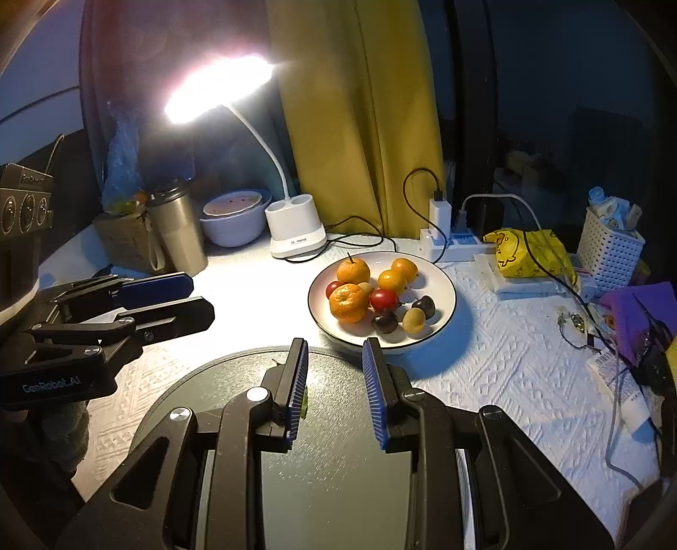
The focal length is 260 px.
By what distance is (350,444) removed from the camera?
0.18m

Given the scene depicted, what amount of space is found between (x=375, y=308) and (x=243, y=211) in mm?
293

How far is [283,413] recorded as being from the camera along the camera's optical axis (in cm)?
7.3

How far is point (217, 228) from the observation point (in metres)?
0.42

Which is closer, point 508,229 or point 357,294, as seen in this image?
point 357,294

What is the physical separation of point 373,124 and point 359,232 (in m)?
0.21

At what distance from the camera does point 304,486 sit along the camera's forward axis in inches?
6.07

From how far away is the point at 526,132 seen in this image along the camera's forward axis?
0.33 metres

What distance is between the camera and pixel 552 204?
39.3 cm

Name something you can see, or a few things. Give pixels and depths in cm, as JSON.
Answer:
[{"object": "white plate", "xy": [440, 279], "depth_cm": 31.7}, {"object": "steel tumbler", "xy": [177, 228], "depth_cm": 36.0}, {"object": "power strip", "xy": [453, 244], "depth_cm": 37.9}, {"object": "small brownish-green fruit", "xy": [413, 320], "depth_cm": 26.2}, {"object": "pale bowl", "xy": [235, 219], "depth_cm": 42.2}, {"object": "lit white desk lamp", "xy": [296, 232], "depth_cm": 46.5}]

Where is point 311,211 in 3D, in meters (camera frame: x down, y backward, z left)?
(-0.117, -0.455, 0.043)

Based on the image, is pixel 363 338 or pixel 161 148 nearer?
pixel 363 338

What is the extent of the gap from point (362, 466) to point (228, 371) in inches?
6.78

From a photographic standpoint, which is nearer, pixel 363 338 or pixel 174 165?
pixel 363 338

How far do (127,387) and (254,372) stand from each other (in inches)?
7.28

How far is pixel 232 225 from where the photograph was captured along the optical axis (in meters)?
0.43

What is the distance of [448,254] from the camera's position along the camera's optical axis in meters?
0.38

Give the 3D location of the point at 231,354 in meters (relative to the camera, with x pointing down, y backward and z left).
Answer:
(0.090, -0.276, 0.121)
